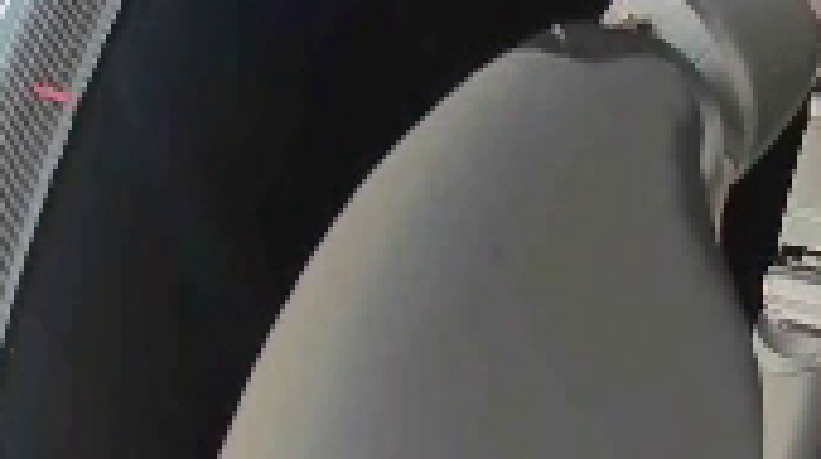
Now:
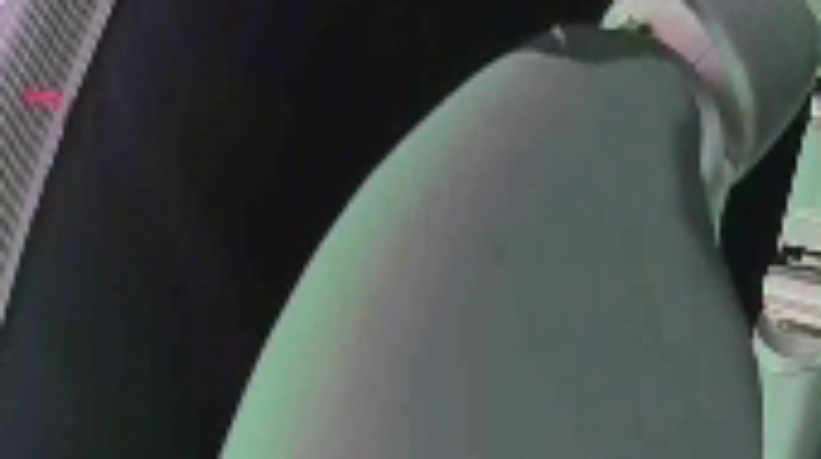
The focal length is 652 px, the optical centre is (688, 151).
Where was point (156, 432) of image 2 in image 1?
[160, 429]
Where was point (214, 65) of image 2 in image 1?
[222, 62]
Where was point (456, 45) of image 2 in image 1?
[464, 46]
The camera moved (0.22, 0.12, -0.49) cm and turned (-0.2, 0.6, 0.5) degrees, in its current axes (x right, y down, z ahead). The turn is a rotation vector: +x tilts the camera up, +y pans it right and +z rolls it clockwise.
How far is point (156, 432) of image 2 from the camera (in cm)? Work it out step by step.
Same point in image 1: (160, 429)
Lens distortion: too large to triangulate
Estimated depth: about 62.3 cm
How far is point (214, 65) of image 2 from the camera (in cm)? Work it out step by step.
Same point in image 1: (222, 62)
Lens distortion: too large to triangulate
Estimated depth: about 83.0 cm
